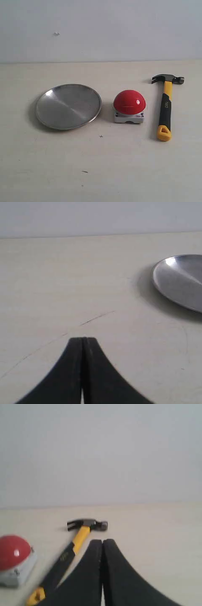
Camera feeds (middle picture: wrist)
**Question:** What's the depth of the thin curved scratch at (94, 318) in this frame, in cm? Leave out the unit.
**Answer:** 38.8

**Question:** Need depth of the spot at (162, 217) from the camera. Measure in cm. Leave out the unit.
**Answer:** 64.9

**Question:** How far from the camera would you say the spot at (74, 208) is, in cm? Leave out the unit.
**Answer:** 61.2

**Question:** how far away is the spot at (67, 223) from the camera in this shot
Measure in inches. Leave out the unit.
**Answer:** 25.1

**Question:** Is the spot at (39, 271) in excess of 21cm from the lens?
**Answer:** yes

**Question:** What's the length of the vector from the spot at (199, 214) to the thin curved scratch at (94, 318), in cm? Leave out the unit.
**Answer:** 46.3

